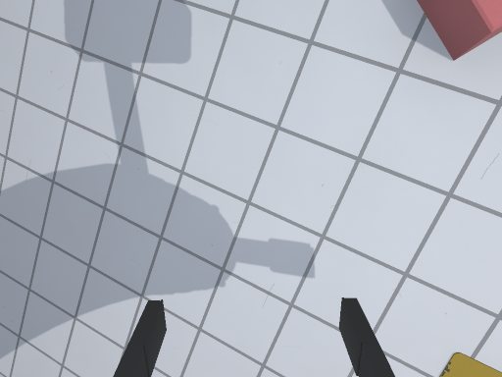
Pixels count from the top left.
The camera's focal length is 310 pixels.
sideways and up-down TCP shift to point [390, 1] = 7cm to the right, 14cm up
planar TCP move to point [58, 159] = 14cm to the left, 5cm up
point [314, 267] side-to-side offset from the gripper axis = 4cm to the right
